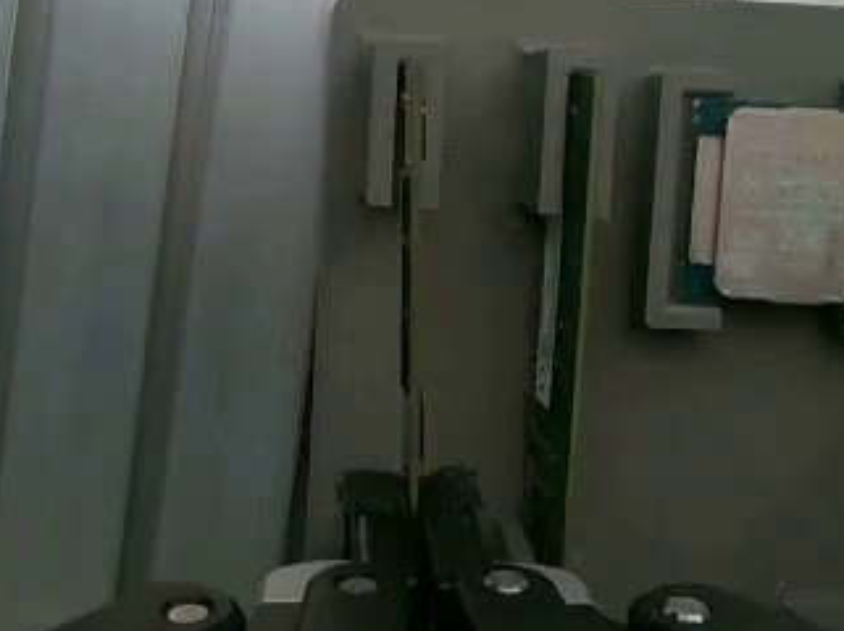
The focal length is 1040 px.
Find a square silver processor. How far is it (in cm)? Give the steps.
Pixel: (803, 187)
Edge pixels: (793, 304), (806, 109)
Size in the image = sqrt((806 - 793)**2 + (304 - 109)**2) = 195 px
Actual size ~ 4.3 cm
Depth = focal length * actual size / size in the image = 1040 * 4.3 / 195 = 22.9 cm
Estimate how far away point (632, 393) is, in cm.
24.3
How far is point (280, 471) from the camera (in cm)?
25.0
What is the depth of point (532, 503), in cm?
23.6
